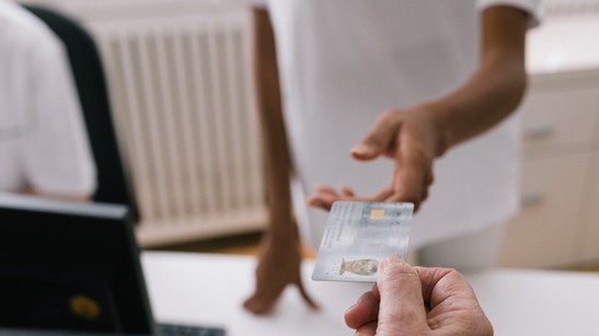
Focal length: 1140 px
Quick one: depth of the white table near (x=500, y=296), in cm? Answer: approx. 192.7 cm
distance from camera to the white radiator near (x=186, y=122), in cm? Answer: approx. 338.1 cm
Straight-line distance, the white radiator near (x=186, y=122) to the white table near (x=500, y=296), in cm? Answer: approx. 170.0 cm
